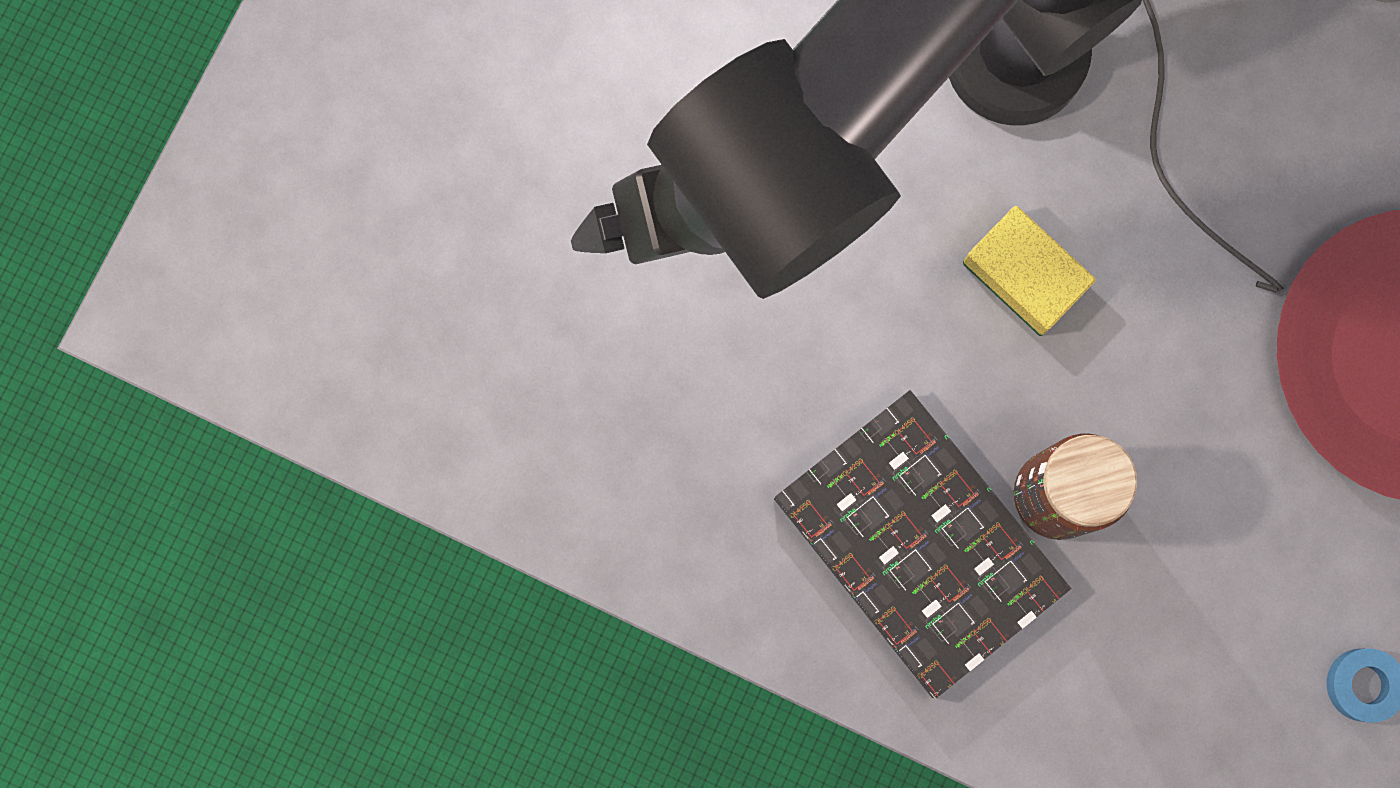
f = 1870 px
What's the distance to the spot at (583, 225) from the camera position in meters?
Measured from the camera, the spot at (583, 225) is 1.23 m away.
distance the spot at (1020, 531) and the jar at pixel (1075, 487)
Give it in meters.
Between the spot at (1020, 531) and the jar at pixel (1075, 487), the distance is 0.12 m.
i need the depth for the jar at pixel (1075, 487)
Give it in meters.
The jar at pixel (1075, 487) sits 1.48 m from the camera.
For this image, is the camera closer to the spot at (31, 60) or not, when compared with the book at pixel (922, 544)? True or false?
False.
What's the z-distance of the spot at (1081, 267) from the camera in meters?
The distance from the camera to the spot at (1081, 267) is 1.61 m.
Calculate the distance from the spot at (1290, 572) to the book at pixel (922, 544). Give it in meters.
Going straight from the spot at (1290, 572) to the book at pixel (922, 544) covers 0.32 m.
